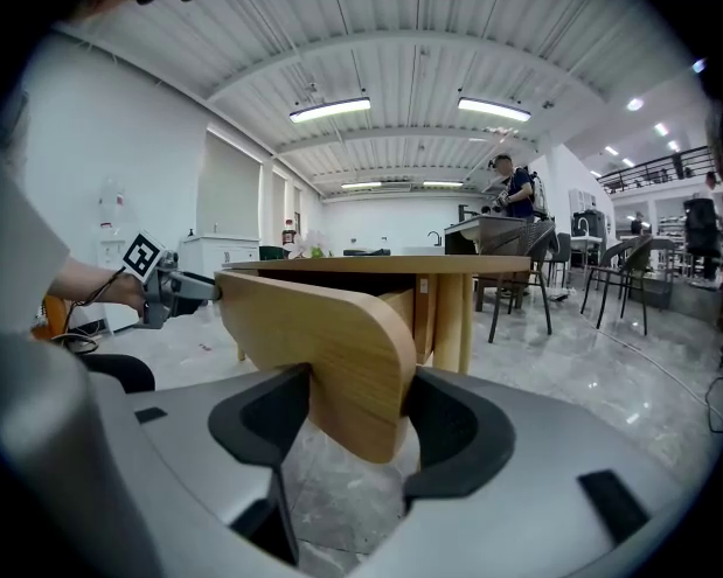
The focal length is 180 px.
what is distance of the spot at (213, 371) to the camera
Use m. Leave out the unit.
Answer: 0.60
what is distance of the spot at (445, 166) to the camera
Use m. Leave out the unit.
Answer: 4.02
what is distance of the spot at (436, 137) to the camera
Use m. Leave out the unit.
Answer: 2.54
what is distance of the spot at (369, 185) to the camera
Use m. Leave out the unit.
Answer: 4.69
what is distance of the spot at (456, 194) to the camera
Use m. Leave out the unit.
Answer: 4.64
